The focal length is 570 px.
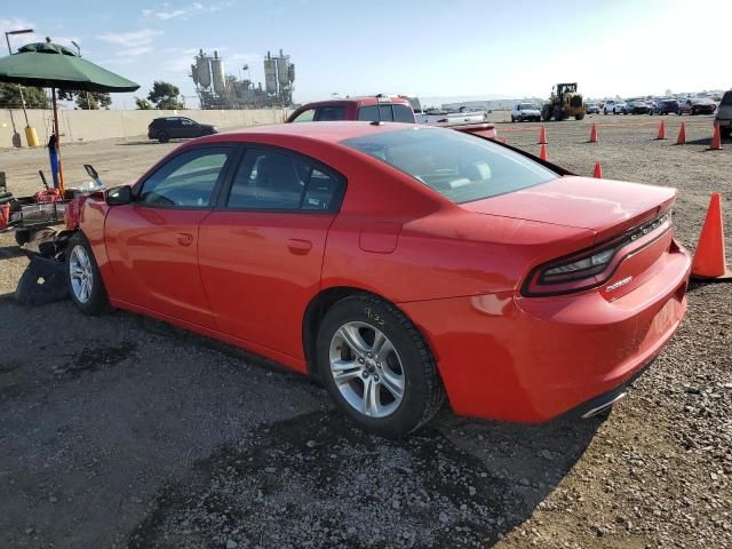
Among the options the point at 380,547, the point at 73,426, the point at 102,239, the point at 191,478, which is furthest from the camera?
the point at 102,239

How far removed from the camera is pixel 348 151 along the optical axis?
9.95ft

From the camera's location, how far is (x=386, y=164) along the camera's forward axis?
2938mm

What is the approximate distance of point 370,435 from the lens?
2988 mm

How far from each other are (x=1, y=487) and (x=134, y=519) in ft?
2.51

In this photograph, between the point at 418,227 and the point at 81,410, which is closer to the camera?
the point at 418,227

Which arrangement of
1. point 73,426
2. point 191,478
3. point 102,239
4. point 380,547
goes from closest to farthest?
1. point 380,547
2. point 191,478
3. point 73,426
4. point 102,239

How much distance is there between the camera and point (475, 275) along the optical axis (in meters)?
2.38

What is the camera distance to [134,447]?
297 cm

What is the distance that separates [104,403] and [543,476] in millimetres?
2534

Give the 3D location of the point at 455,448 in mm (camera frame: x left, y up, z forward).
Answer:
(-449, -873, 2844)

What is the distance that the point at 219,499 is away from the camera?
2.55m

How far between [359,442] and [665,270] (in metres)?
1.77

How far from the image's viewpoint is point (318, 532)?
234 cm

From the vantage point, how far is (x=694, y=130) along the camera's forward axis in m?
24.7

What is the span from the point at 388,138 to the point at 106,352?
256 cm

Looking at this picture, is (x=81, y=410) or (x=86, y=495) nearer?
(x=86, y=495)

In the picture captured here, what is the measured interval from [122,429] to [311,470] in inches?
45.9

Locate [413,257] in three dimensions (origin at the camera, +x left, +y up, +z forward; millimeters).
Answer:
(-213, 74, 2545)

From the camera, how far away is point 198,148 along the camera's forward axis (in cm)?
379

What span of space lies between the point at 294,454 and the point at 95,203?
288 cm

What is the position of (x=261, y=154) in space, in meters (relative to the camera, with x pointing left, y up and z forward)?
(0.63, 0.72, 3.40)

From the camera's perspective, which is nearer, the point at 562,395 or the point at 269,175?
the point at 562,395
